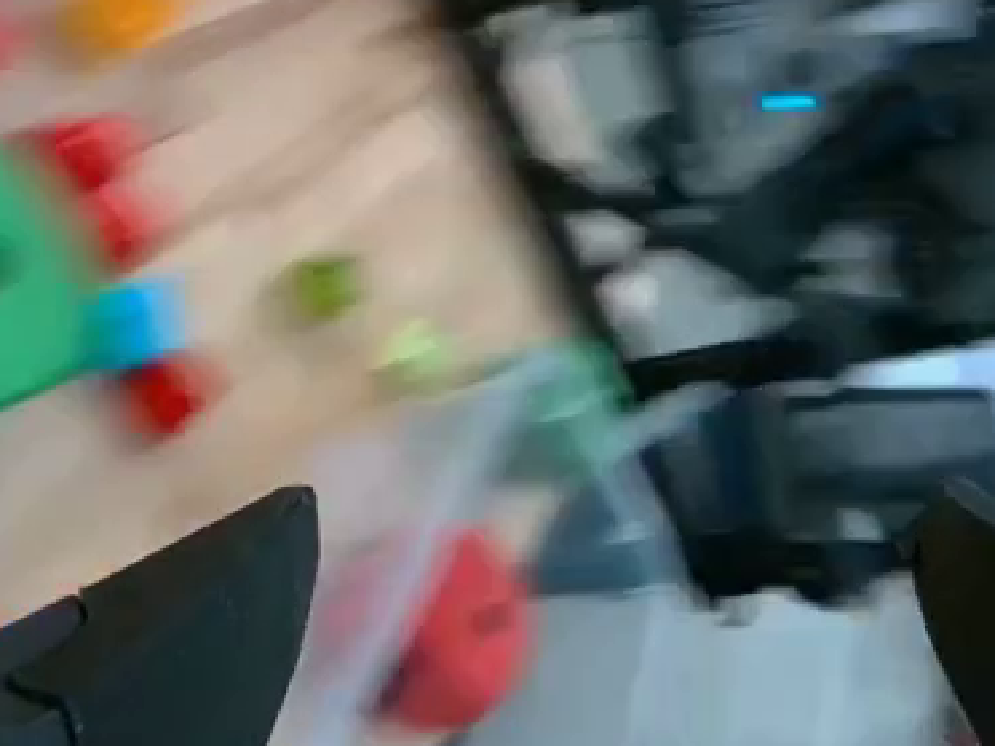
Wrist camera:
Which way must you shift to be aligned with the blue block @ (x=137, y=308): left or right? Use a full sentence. For alignment with the blue block @ (x=137, y=308), the direction of travel is left.
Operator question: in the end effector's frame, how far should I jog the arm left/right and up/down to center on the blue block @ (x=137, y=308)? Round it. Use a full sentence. Move the gripper 17 cm to the left and 4 cm down.
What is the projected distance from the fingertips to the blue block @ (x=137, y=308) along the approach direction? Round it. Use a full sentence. Only counting the approach direction, the blue block @ (x=137, y=308) is forward of the fingertip plane by 24 cm.
